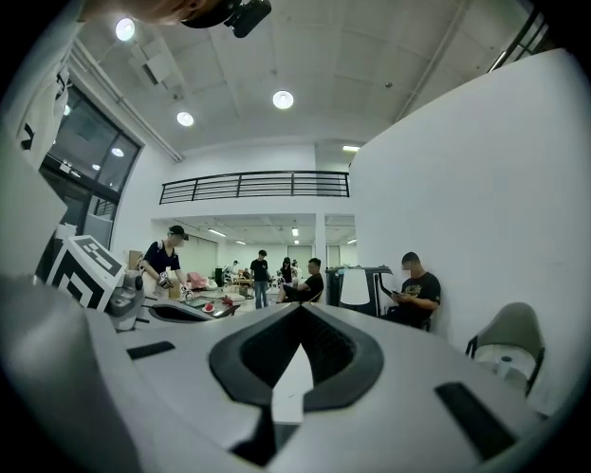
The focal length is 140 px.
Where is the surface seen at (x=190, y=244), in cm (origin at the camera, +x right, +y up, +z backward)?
(-488.6, -35.9, -584.2)

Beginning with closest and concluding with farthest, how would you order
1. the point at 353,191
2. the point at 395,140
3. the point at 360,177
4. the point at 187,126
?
1. the point at 395,140
2. the point at 360,177
3. the point at 353,191
4. the point at 187,126

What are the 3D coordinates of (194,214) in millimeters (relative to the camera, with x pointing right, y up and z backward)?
(-2865, 615, -3608)

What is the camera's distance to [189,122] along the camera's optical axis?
9.939 ft

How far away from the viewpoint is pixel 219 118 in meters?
3.801

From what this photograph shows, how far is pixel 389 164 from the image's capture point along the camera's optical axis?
1816 millimetres

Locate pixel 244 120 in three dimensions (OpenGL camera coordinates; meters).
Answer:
(-1.780, 3.958, -3.991)

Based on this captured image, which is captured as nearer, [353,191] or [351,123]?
[353,191]

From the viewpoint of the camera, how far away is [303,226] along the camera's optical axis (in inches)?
187.71

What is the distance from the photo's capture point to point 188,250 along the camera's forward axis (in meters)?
5.719

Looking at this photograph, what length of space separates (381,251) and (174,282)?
617.7 cm

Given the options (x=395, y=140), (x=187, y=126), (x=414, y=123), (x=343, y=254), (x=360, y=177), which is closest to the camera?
(x=414, y=123)

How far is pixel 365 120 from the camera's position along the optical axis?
3905 mm

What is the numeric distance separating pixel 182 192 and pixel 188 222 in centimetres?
103.5

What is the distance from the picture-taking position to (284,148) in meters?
4.173

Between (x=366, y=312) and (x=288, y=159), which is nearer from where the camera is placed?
(x=366, y=312)

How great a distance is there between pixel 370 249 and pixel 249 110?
5.399 m

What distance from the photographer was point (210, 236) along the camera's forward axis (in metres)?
6.602

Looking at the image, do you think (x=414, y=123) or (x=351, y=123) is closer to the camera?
(x=414, y=123)

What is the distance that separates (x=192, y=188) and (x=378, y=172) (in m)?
5.118

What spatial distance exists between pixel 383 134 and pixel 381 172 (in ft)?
2.132

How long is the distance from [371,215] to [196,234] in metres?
7.115

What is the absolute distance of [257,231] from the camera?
556.7 cm
